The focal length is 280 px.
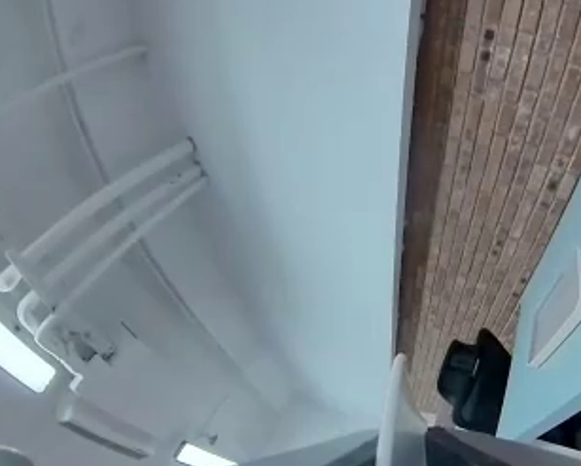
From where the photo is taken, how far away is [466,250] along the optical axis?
1.21m

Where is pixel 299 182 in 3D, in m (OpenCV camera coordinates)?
(0.043, -0.253, 1.524)

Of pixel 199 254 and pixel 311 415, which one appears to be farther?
pixel 311 415

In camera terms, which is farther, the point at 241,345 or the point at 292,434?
the point at 292,434

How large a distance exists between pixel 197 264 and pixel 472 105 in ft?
7.95

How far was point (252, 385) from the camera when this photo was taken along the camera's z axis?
142.99 inches

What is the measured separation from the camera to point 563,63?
0.59 meters

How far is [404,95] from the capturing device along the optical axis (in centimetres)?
93.4

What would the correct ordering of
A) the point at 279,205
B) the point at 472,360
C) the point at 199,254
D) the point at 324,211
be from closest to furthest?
the point at 472,360
the point at 324,211
the point at 279,205
the point at 199,254

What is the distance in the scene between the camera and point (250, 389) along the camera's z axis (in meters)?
3.62

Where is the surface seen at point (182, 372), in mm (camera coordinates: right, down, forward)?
(-1133, 1278, 2751)

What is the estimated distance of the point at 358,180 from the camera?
126.5 cm

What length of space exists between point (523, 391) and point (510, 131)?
3.035 feet

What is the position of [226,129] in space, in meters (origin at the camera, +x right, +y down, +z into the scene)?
(-0.366, -0.557, 1.674)

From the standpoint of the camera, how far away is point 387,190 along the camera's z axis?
119.1 cm

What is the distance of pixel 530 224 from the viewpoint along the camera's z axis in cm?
90.6

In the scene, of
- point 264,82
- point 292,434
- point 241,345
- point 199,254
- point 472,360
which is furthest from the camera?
point 292,434

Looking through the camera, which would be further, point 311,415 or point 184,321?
point 311,415

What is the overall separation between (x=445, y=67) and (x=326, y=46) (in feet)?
1.43

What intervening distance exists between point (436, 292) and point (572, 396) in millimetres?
1249

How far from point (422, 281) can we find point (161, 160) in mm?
1740

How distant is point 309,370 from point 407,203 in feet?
9.13

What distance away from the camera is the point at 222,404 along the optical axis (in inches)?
127.02
